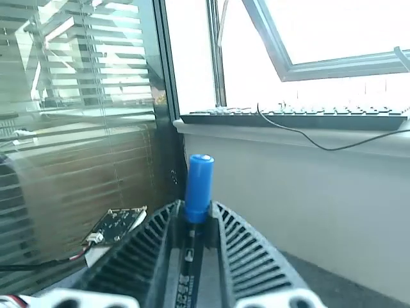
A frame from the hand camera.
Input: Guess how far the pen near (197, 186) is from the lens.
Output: 12.3 centimetres
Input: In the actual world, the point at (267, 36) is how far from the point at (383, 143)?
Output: 68.8 centimetres
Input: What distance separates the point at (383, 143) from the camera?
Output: 39.9 centimetres
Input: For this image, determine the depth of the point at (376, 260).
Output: 47.8 centimetres
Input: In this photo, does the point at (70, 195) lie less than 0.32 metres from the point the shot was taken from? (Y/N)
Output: N
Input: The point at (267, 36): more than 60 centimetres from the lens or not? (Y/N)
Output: Y
